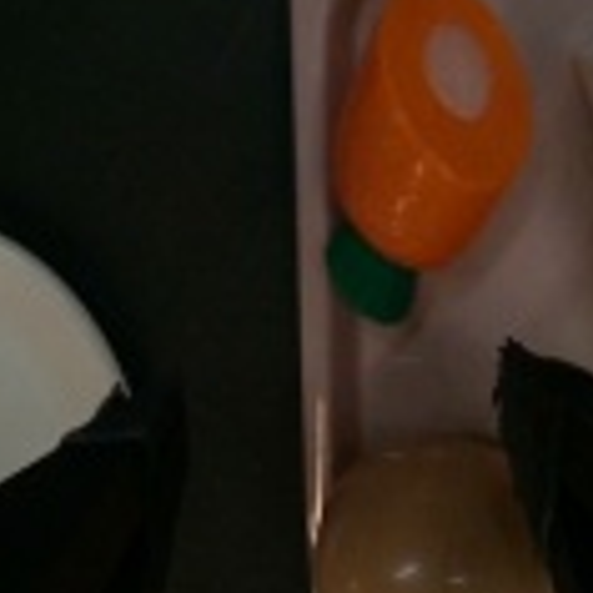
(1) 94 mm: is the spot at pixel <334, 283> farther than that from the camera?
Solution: Yep
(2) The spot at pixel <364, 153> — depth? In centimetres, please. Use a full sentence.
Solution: Along the camera's viewing axis, the spot at pixel <364, 153> is 15.1 cm out.
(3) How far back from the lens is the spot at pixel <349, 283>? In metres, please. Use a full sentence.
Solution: The spot at pixel <349, 283> has a depth from the camera of 0.161 m.
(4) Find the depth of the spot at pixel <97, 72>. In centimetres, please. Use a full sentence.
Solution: The spot at pixel <97, 72> appears at a camera distance of 18.9 cm.
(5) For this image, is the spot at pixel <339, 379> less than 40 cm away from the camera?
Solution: Yep
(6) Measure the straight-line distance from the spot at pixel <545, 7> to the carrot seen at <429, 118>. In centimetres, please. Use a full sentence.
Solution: Taking depth into account, the spot at pixel <545, 7> and the carrot seen at <429, 118> are 4.0 cm apart.
